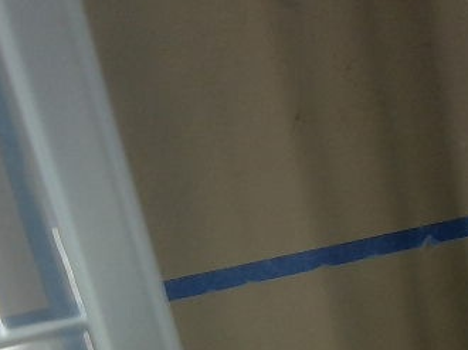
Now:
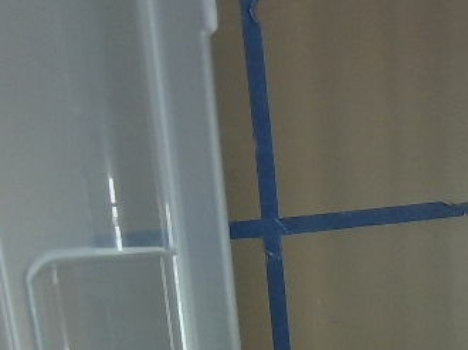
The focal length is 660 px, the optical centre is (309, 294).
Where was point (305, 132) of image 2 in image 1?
out of view
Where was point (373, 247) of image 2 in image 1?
out of view
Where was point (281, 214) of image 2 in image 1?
out of view
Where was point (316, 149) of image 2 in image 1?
out of view
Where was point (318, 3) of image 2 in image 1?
out of view
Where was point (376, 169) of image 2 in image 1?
out of view
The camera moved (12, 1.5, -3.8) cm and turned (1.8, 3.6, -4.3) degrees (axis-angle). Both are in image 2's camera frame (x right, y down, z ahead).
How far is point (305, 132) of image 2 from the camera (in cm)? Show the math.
In image 1: out of view, so can't triangulate
Estimated depth ≈ 36.3 cm
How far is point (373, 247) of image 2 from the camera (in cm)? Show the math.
In image 1: out of view, so can't triangulate
Estimated depth ≈ 38.6 cm
